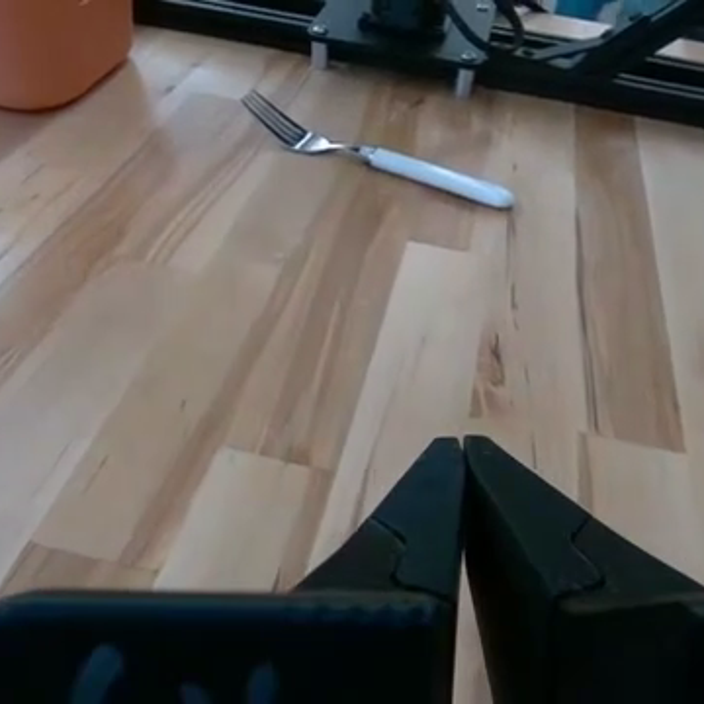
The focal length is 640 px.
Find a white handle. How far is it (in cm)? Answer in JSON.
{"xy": [489, 194], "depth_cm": 35.3}
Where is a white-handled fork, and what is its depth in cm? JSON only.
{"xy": [302, 139], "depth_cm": 38.4}
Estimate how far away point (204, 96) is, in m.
0.41
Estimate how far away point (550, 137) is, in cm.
42.0
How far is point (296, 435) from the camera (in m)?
0.24
